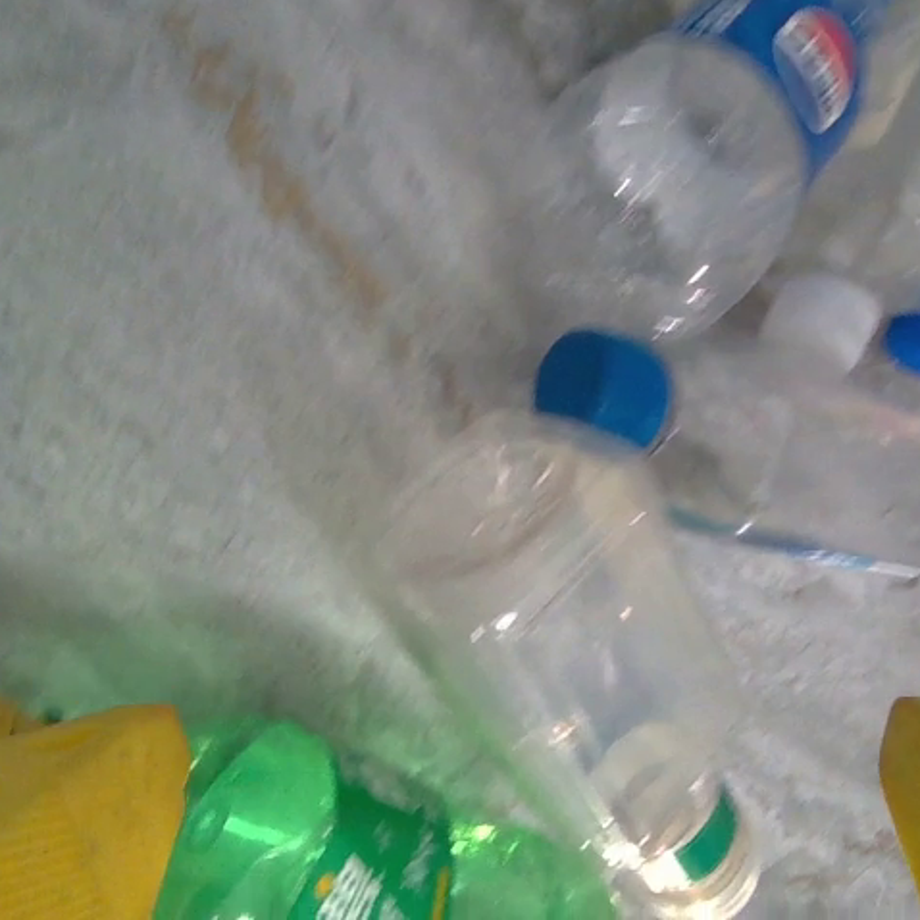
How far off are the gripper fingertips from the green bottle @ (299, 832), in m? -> 0.062
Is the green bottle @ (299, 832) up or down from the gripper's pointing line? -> down
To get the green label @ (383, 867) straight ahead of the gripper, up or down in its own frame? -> down
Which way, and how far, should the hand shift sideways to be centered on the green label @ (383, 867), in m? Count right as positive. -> -0.026
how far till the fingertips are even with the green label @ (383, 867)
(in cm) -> 2.1
